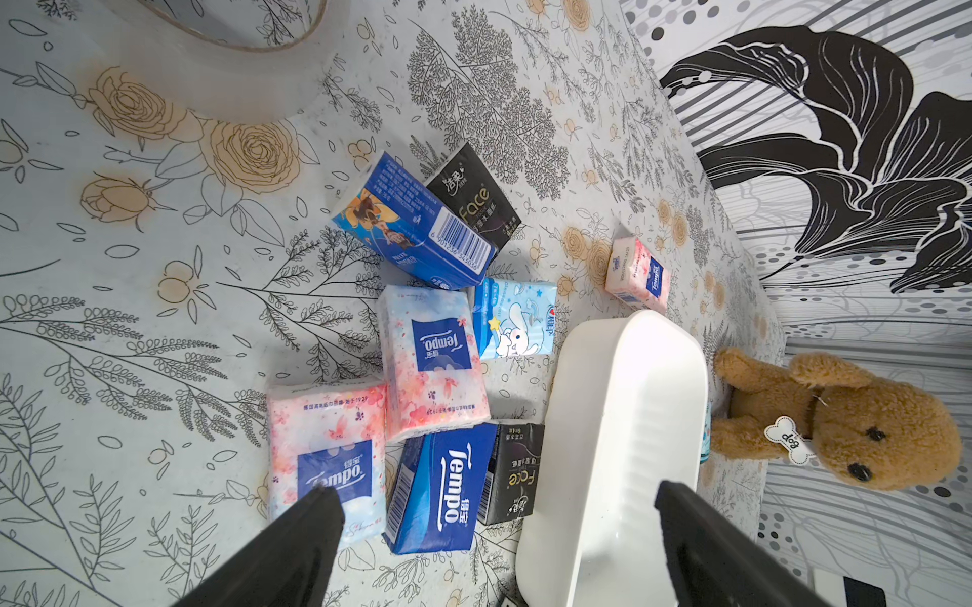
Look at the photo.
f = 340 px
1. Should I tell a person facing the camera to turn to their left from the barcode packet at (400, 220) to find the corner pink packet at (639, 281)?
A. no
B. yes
B
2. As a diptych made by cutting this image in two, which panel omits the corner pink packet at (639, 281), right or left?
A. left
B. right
A
